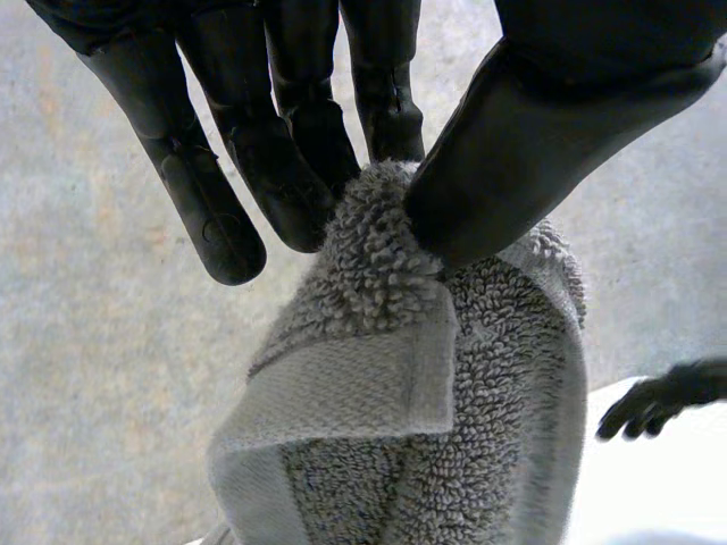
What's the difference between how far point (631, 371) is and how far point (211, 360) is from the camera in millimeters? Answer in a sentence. Depth difference is 341 mm.
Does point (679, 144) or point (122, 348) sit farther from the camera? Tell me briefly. Point (679, 144).
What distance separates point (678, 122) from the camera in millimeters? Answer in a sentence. I'd say 1101 mm.
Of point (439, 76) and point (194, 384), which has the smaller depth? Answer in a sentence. I'd say point (194, 384).
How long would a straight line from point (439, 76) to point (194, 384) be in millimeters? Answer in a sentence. I'd say 671 mm.
